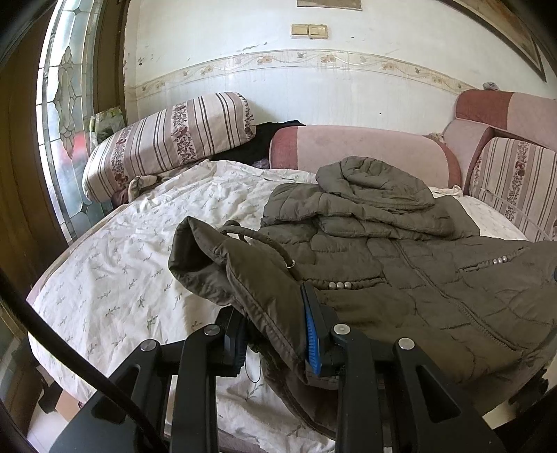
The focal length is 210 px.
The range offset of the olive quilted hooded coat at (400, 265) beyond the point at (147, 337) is 82 millimeters.
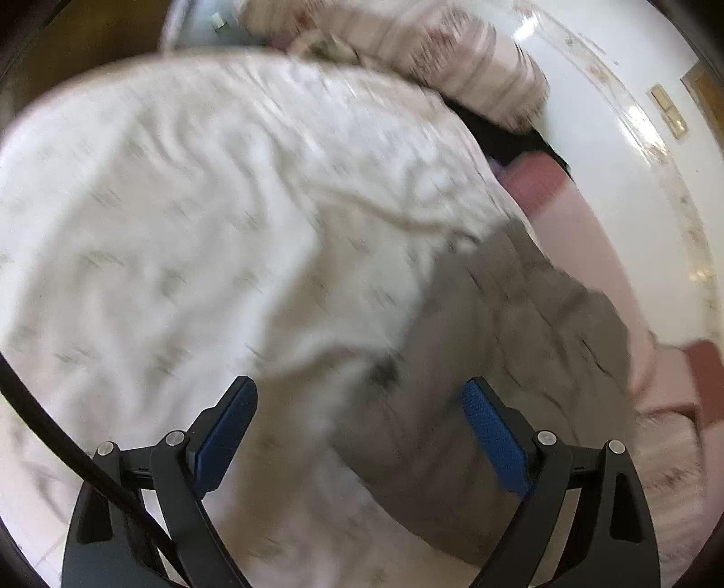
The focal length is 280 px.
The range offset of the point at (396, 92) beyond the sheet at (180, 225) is 298 millimeters.
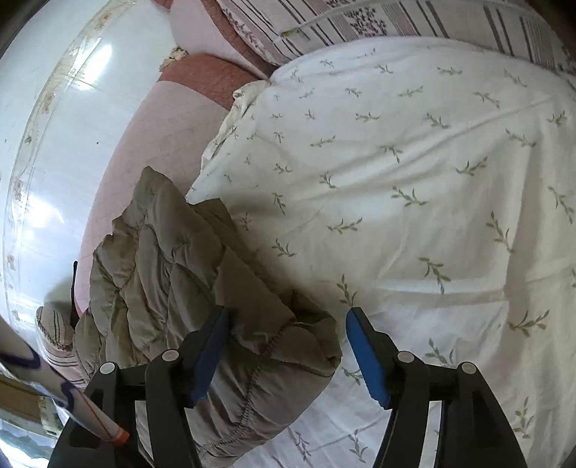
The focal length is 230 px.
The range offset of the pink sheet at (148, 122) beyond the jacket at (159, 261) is 188 millimeters.
